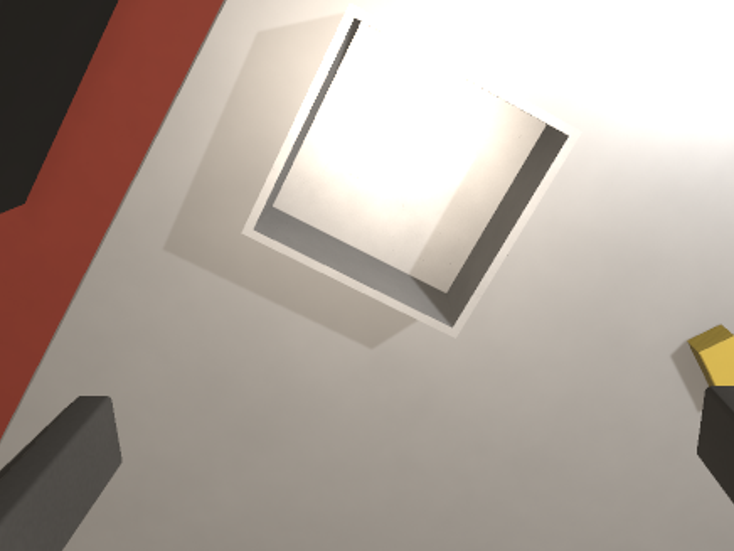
> Not the pixel distance, the real one: how far is the bin near column 408, row 174 from the block near column 723, row 359 in centimeters?
25.7 cm.
> So is the bin near column 408, row 174 further from the camera than 30 cm, would you say? (yes/no)
Yes.
> Tell me how far into the scene the block near column 723, row 359 sits, measured from the camera. Measure in centimeters.
42.5 cm.
> i need the depth for point column 19, row 223
Measure in centimeters.
123.6 cm.
> Guess how far point column 26, row 268 is from the lens. Measure in centimeters.
127.0 cm.
> Point column 637, row 218 and point column 165, row 516: which one is nearer to the camera?
Point column 637, row 218.
> Check whether point column 667, row 390 lies at a greater depth than point column 273, row 546. (yes/no)
No.
> I want to know how far point column 319, row 366 is from the camera. Measure in centimeters.
46.8 cm.
